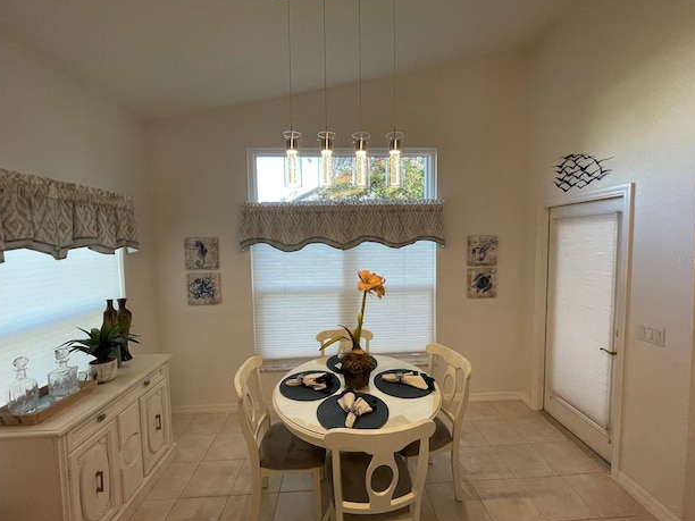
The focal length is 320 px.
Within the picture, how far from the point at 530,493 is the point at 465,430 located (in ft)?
2.47

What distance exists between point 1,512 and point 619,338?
3.59 metres

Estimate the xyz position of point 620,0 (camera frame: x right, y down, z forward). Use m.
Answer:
(1.84, -1.75, 2.14)

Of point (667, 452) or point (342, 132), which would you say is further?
point (342, 132)

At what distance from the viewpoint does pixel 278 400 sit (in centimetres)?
190

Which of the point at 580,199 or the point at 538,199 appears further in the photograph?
the point at 538,199

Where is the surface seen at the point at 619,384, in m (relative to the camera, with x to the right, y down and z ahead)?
(1.84, 0.84, 2.15)

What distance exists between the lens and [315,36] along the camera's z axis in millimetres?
2289

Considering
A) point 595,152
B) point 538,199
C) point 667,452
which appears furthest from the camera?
point 538,199

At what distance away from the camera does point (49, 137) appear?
6.43 ft

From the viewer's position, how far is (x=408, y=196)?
3256 millimetres

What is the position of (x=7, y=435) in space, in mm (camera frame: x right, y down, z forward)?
(-1540, 792, 1494)

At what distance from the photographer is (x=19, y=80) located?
177 centimetres

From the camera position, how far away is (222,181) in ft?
10.3

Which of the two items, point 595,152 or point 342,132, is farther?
point 342,132

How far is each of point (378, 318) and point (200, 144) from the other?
2.43m

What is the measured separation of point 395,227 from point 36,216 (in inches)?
98.8

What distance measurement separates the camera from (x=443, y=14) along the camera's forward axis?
7.69 feet

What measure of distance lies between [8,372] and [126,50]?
6.45 feet

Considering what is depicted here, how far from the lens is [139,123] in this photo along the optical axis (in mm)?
2932

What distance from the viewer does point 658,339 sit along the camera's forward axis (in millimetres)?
1889

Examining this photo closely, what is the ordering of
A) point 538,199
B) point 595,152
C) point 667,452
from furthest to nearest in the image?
point 538,199, point 595,152, point 667,452

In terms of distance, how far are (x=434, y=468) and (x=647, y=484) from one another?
1301 mm
